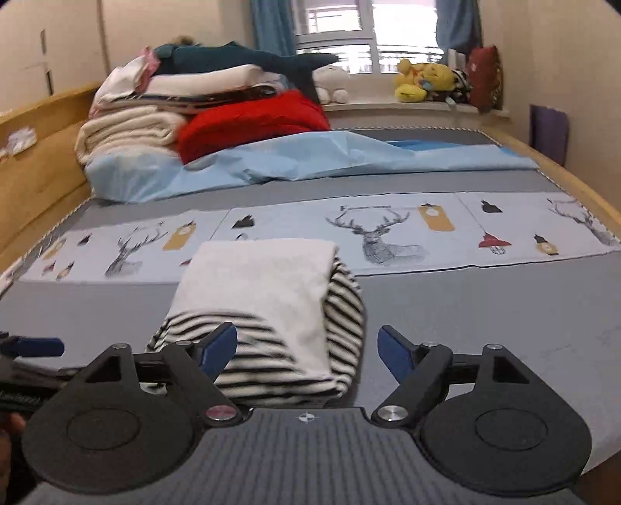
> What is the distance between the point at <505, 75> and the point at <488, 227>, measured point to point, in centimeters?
about 110.7 centimeters
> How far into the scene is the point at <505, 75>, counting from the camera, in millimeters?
about 959 millimeters
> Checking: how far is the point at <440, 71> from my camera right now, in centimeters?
about 112.4 centimeters
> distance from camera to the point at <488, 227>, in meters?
about 0.541 meters
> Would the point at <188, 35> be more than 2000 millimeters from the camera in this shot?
no
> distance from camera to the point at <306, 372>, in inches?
about 11.8 inches
